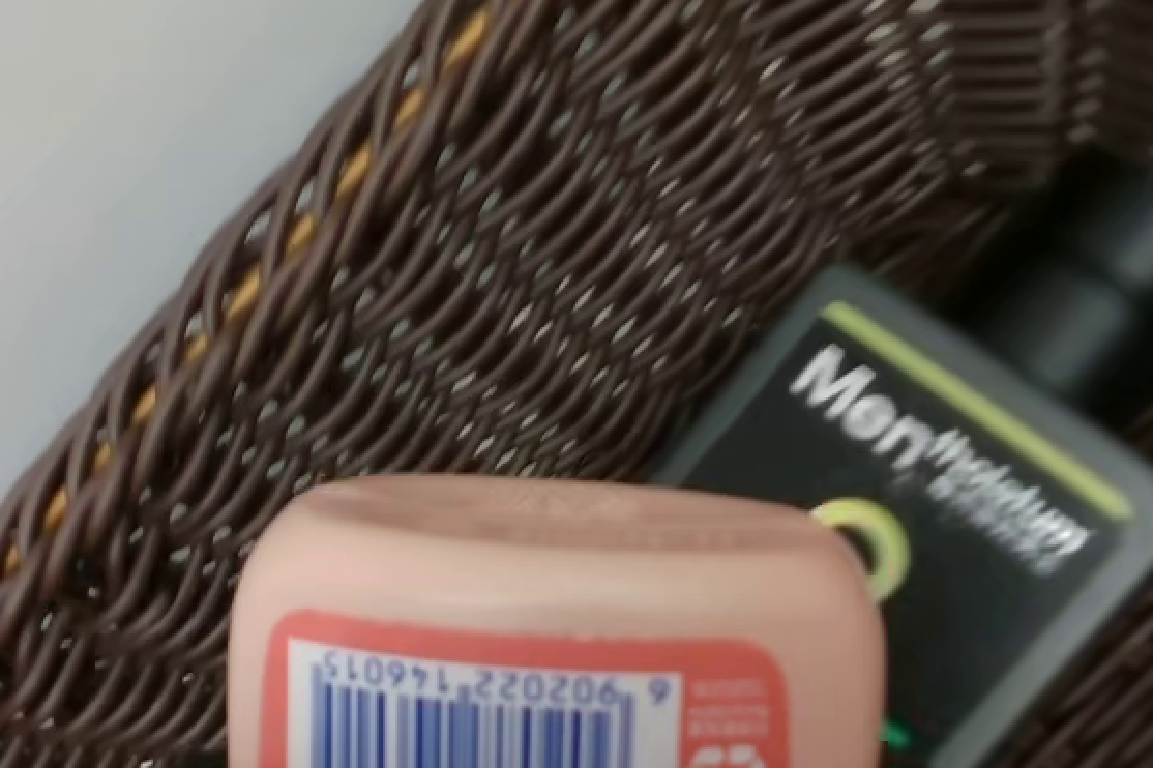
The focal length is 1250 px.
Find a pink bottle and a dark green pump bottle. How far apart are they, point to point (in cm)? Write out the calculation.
Pink bottle: pixel (553, 727), depth ≈ 9.2 cm
Dark green pump bottle: pixel (947, 541), depth ≈ 17.4 cm
Offset across the image ≈ 5.8 cm
Depth offset = 17.4 − 9.2 = 8.2 cm
Distance = √(offset across the image² + depth offset²) = √(5.8² + 8.2²) = 10.0 cm
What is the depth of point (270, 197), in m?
0.172
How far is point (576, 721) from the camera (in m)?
0.092
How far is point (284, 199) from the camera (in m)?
0.170
